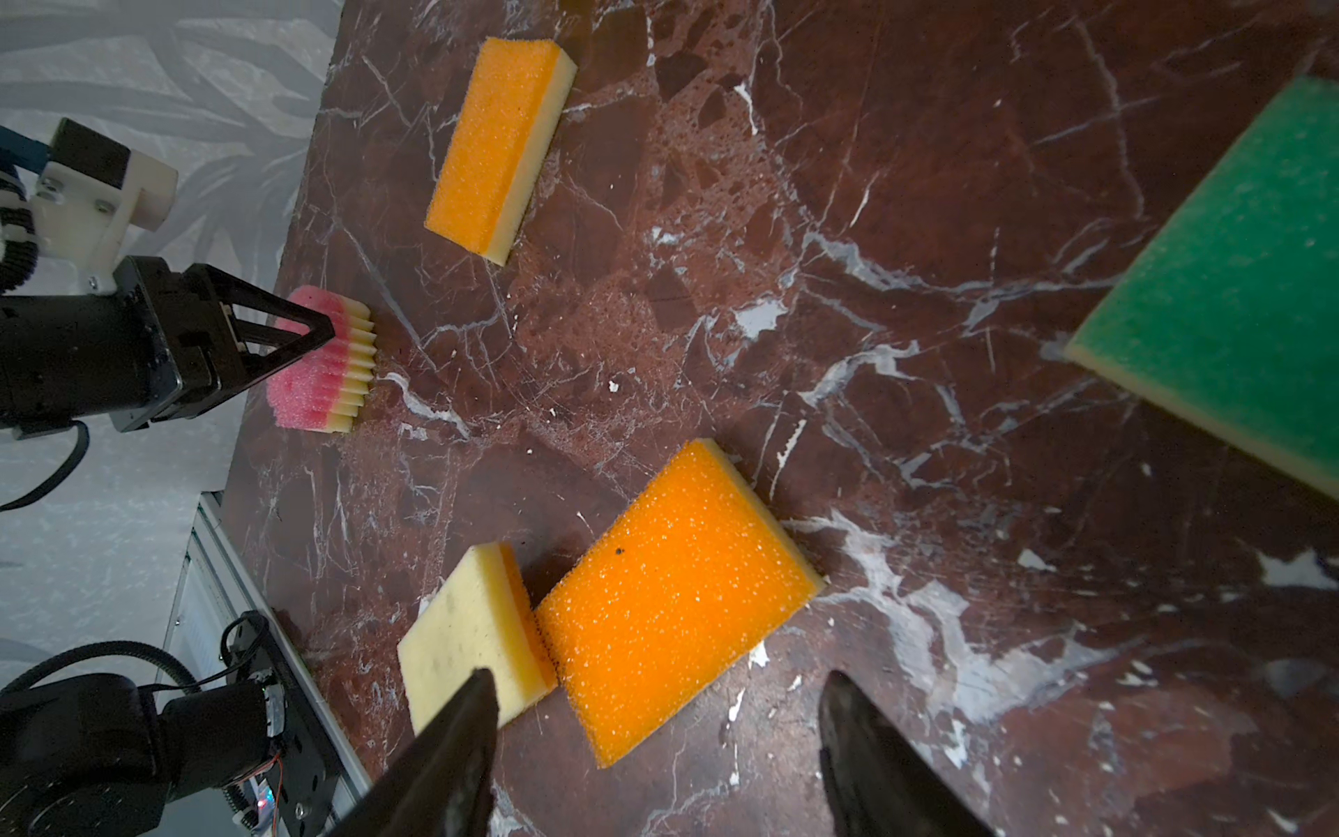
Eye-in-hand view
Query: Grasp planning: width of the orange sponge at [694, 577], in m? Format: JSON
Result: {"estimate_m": 0.068}
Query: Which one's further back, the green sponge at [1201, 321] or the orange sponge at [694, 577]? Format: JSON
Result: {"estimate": "orange sponge"}
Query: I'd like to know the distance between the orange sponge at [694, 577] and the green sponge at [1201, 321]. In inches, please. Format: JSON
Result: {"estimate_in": 6.1}
